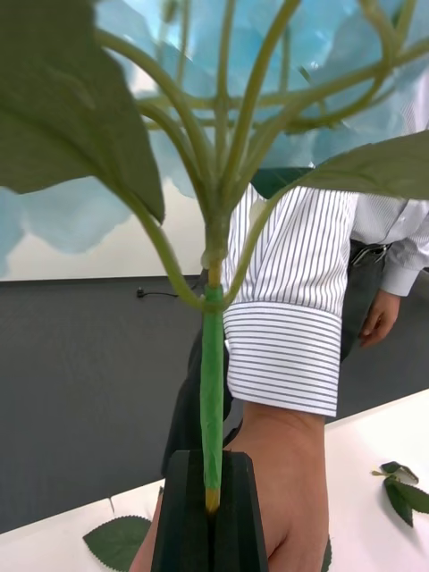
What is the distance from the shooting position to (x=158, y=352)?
1667 millimetres

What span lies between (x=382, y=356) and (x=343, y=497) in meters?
1.829

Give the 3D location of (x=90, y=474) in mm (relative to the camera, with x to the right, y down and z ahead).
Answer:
(-398, 615, 1135)

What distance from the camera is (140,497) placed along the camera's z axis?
1.245 feet

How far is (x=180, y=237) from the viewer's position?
6.608ft

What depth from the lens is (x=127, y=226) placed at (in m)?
1.871

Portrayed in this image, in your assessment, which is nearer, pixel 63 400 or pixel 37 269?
pixel 63 400

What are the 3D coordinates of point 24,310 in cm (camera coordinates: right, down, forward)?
(-90.3, 11.7, 167.4)

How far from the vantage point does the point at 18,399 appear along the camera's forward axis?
4.206 ft

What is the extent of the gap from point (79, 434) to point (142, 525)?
101.8cm

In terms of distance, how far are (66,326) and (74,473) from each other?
0.714m

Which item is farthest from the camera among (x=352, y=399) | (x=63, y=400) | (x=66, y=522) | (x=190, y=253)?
(x=190, y=253)

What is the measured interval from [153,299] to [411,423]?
157.4 centimetres

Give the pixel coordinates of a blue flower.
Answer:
(267, 97)

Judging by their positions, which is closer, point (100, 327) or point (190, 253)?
point (100, 327)

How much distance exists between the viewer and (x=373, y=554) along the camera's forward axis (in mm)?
392

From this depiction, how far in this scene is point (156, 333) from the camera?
69.81 inches

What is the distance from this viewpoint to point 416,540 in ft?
1.372
